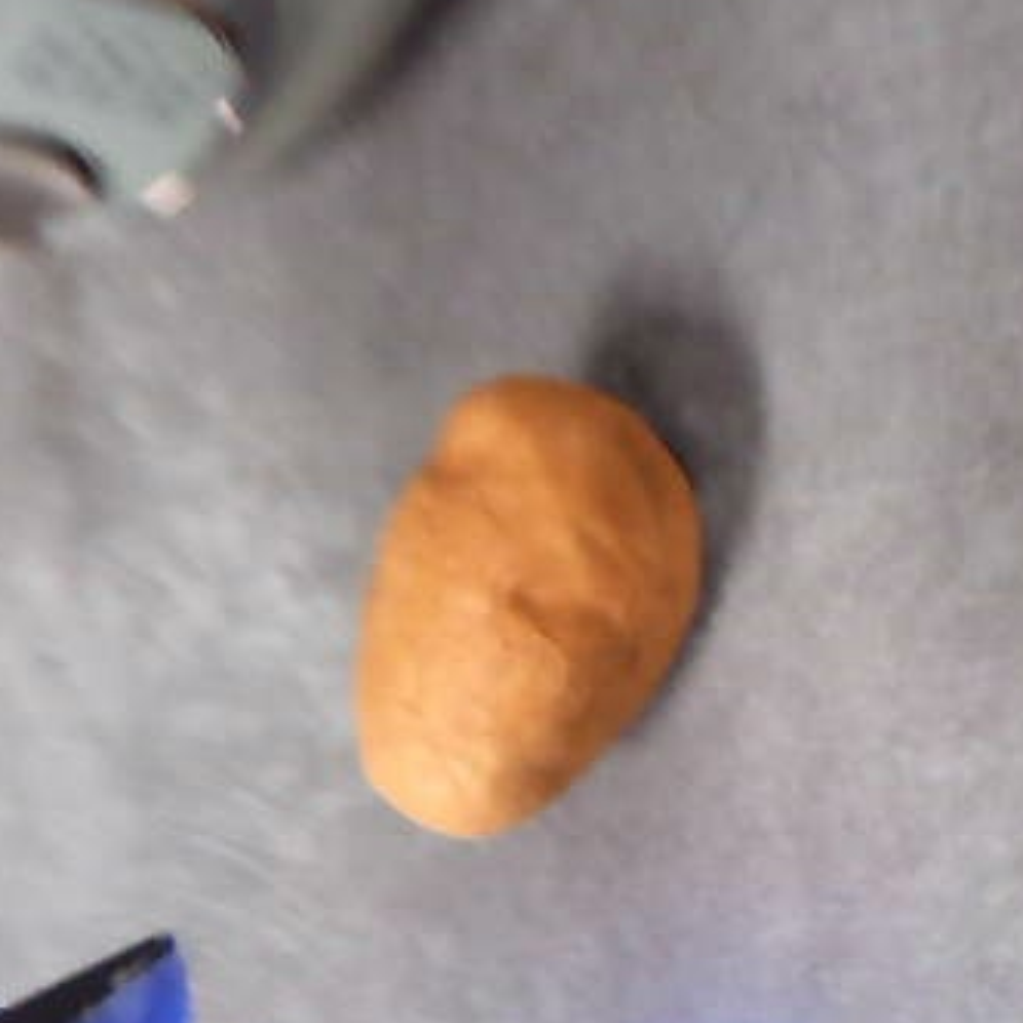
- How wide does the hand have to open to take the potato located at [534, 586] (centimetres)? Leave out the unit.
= 6.1
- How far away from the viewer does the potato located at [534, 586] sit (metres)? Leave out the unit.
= 0.252
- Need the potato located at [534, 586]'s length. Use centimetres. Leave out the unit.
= 9.0
